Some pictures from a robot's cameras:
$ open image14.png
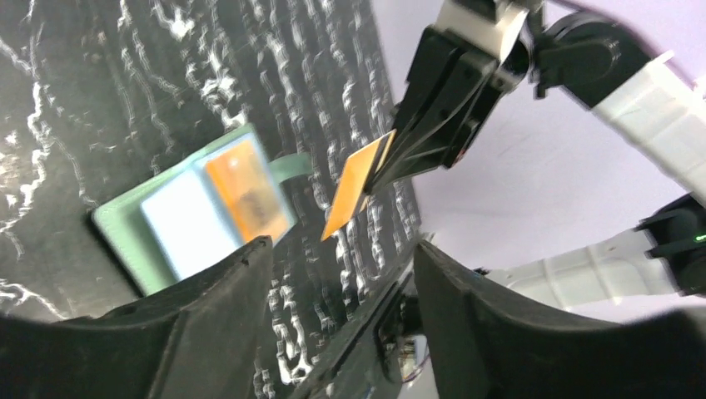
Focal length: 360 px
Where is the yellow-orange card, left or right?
left
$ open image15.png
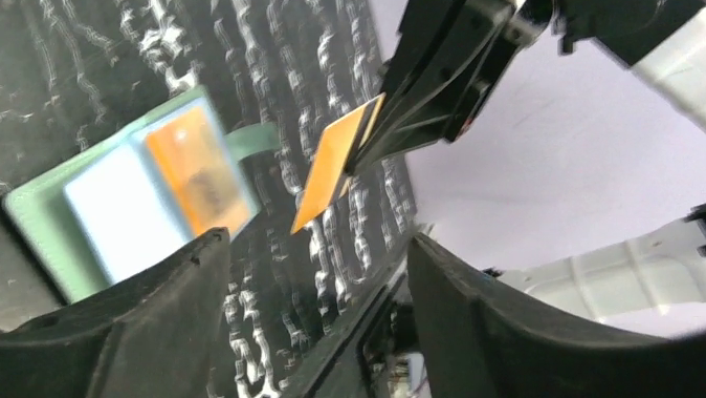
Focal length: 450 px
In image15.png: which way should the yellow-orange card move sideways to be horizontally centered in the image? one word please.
right
